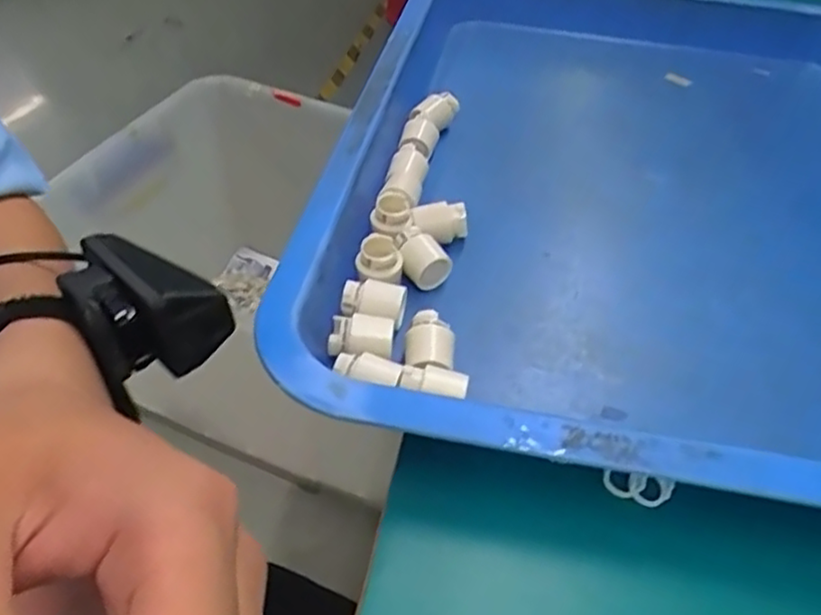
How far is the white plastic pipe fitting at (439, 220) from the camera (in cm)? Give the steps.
Opposite edges: (413, 222), (467, 222)
Real span ≈ 2.7 cm
Span in pixels = 467 − 413 = 54 px
Focal length ≈ 690 px
Distance from the camera = focal length × real span ÷ span in pixels = 690 × 2.7 ÷ 54 = 34.5 cm
